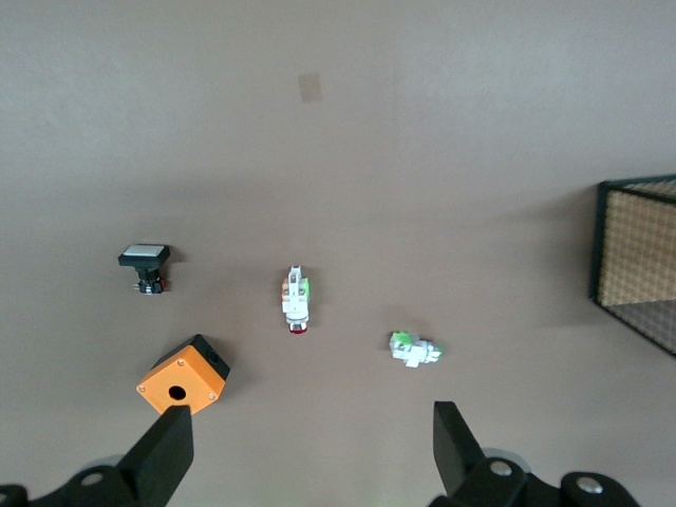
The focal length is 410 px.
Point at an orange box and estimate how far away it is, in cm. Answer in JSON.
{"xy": [185, 376], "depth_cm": 48.9}
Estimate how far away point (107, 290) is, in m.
0.526
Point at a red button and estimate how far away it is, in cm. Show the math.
Location: (297, 306)
Endpoints: (295, 266), (295, 333)
Size in pixels = 333 - 266 = 67 px
True size ≈ 8.4 cm
Depth = focal length × true size / size in pixels = 410 × 8.4 / 67 = 51.4 cm
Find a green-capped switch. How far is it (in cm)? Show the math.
Location: (414, 350)
Endpoints: (390, 340), (435, 361)
Size in pixels = √((435 - 390)² + (361 - 340)²) = 50 px
True size ≈ 6.6 cm
Depth = focal length × true size / size in pixels = 410 × 6.6 / 50 = 54.1 cm
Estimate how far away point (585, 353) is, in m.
0.556
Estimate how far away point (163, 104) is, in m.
0.454
